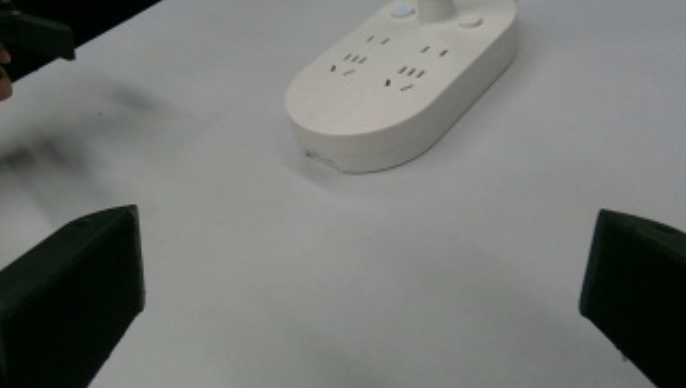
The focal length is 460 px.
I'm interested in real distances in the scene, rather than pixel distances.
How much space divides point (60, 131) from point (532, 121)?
1.232ft

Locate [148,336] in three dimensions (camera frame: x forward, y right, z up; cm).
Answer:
(22.2, -9.6, -7.0)

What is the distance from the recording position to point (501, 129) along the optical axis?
0.27m

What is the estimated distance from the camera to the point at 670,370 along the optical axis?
78 mm

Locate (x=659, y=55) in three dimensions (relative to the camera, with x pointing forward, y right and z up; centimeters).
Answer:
(27.7, 18.5, 8.1)

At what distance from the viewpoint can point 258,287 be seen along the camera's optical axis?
0.23 m

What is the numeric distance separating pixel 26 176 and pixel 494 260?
0.35 m

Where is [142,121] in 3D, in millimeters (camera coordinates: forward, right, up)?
(365, -165, 60)

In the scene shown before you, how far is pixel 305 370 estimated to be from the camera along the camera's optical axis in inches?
7.62

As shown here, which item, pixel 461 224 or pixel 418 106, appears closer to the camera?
pixel 461 224

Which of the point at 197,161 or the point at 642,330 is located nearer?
the point at 642,330

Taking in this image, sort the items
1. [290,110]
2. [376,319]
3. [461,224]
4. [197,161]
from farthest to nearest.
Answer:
[197,161] > [290,110] > [461,224] > [376,319]

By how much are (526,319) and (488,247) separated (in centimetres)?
3.7

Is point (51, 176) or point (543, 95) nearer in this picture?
point (543, 95)

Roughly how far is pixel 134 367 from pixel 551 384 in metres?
0.18

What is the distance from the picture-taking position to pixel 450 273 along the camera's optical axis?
0.21m

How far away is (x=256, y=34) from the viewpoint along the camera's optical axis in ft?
1.40

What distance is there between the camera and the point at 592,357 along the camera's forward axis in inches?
6.82

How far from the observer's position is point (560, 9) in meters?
0.34

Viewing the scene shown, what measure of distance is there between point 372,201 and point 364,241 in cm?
2.7

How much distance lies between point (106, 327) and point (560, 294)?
0.569 feet

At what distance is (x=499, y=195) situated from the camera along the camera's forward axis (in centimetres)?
23.4

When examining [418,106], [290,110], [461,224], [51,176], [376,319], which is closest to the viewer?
[376,319]
